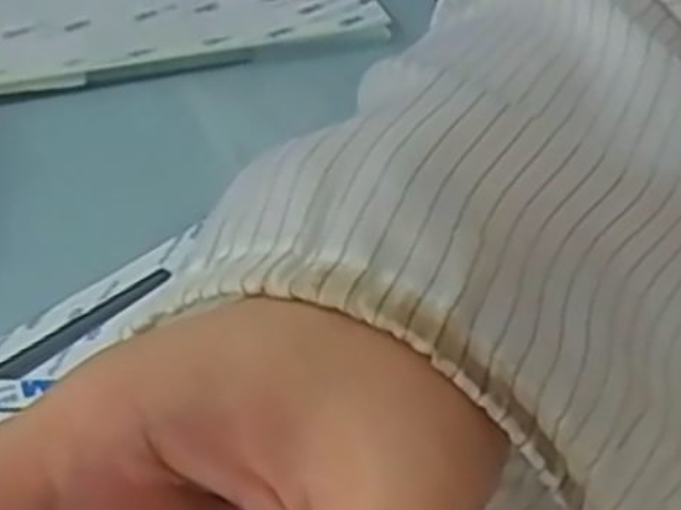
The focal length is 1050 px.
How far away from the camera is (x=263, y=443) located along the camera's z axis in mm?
161

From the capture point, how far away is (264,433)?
16.1 centimetres

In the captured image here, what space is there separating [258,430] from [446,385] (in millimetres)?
31

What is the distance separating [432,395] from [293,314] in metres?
0.026

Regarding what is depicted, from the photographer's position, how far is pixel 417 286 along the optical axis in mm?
174

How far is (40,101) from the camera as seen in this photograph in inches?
17.08

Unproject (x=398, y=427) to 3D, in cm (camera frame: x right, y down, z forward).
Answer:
(0.9, 2.7, 16.0)

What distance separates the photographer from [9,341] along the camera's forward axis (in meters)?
0.286

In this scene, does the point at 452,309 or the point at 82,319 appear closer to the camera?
the point at 452,309

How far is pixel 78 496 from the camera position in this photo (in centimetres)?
15.1

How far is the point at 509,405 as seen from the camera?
6.51 inches

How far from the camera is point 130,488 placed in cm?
15.6

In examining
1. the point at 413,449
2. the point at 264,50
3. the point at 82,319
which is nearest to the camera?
the point at 413,449

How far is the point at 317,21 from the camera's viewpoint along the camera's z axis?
1.533ft

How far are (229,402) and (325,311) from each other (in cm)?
2.2

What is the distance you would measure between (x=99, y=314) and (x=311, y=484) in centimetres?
15.7

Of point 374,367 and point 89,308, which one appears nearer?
point 374,367

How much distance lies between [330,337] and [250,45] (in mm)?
300

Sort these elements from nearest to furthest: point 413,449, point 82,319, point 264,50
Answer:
point 413,449 → point 82,319 → point 264,50

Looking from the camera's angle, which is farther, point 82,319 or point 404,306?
point 82,319

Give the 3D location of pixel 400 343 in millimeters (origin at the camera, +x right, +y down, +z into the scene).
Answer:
(10, 14, 167)

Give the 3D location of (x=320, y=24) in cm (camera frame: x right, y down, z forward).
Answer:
(-0.9, -10.1, 46.3)
